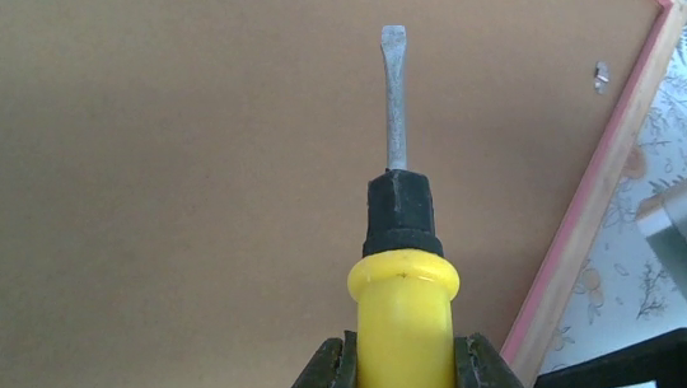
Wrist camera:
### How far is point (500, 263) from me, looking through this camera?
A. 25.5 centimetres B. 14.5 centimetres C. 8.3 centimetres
A

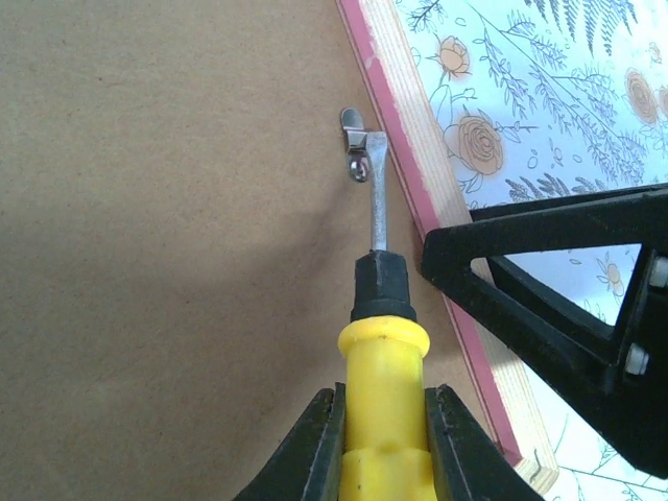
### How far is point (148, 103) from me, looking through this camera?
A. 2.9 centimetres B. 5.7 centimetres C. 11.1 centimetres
C

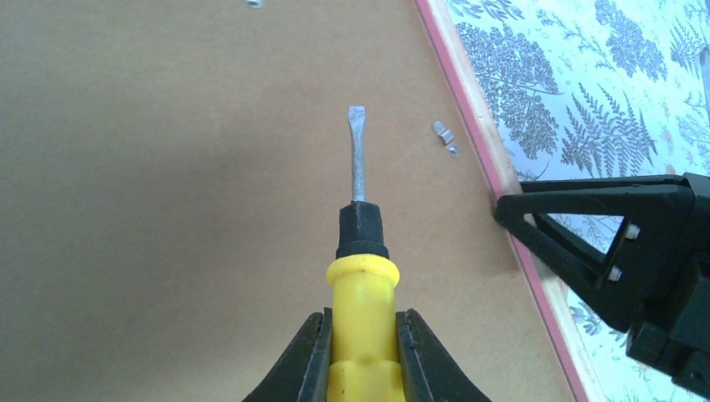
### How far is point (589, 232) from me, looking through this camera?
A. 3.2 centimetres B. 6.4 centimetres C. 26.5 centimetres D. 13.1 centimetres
C

